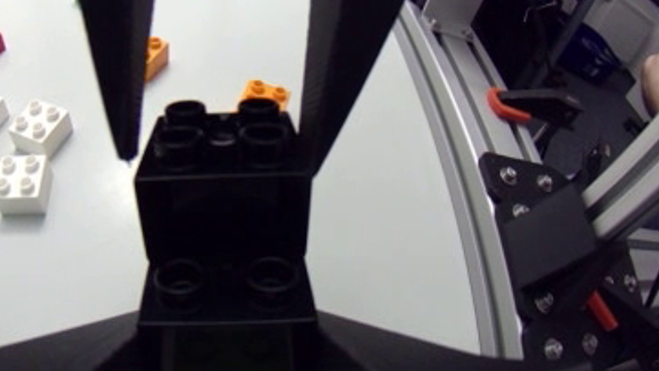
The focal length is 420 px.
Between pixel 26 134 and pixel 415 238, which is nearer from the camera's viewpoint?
pixel 26 134

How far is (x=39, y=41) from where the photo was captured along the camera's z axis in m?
0.282

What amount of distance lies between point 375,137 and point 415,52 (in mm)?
122

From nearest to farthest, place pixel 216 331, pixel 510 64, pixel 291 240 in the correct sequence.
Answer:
pixel 216 331
pixel 291 240
pixel 510 64

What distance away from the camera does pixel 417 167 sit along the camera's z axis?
31.3cm

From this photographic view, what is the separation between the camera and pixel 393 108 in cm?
34.6

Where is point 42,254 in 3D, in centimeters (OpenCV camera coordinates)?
(-15.8, 3.9, 18.9)

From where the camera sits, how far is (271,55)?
1.119 ft

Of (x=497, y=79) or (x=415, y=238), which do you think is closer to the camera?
(x=415, y=238)

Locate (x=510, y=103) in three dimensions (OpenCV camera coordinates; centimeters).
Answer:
(15.4, -6.7, 31.9)

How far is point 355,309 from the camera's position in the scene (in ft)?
0.760

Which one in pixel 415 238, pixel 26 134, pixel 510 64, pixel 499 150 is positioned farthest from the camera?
pixel 510 64

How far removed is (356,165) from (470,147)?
0.084 m

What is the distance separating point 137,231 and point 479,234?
0.219m

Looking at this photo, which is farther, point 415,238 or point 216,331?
point 415,238

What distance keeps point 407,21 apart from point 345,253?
0.257m

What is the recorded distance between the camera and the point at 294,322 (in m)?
0.071

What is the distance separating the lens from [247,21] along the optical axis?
14.37 inches

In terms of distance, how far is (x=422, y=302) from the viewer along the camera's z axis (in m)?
0.248

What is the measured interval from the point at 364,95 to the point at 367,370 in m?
0.310

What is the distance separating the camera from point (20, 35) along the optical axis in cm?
28.1

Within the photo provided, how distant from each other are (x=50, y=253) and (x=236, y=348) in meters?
0.184

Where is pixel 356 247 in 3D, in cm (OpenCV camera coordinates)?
(1.8, 3.8, 25.6)
